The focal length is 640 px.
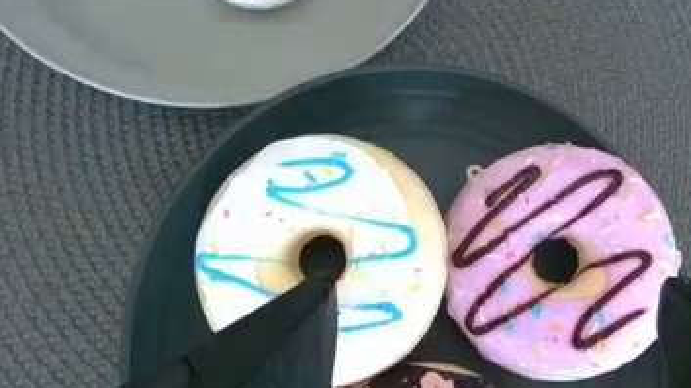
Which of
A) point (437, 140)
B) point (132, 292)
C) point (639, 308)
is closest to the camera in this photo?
point (639, 308)

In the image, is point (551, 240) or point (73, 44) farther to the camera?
point (73, 44)

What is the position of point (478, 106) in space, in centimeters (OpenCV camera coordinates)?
(5.2, -3.4, 24.1)

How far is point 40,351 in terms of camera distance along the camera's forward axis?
0.23m

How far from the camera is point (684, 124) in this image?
0.26 m

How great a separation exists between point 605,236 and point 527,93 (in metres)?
0.06

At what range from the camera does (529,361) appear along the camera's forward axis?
0.660 ft

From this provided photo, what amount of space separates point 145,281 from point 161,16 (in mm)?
106

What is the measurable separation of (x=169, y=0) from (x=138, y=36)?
19 mm

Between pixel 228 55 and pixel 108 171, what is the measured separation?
0.06 meters

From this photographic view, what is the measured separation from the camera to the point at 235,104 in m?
0.24

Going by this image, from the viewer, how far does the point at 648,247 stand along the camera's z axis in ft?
0.65

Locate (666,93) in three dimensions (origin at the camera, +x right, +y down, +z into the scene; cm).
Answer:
(13.9, -4.4, 25.9)

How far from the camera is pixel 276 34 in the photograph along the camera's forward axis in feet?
0.85

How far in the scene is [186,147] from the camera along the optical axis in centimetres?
25.3

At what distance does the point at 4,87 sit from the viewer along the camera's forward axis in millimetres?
256

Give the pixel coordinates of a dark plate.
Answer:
(165, 353)

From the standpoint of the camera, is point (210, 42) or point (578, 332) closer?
point (578, 332)
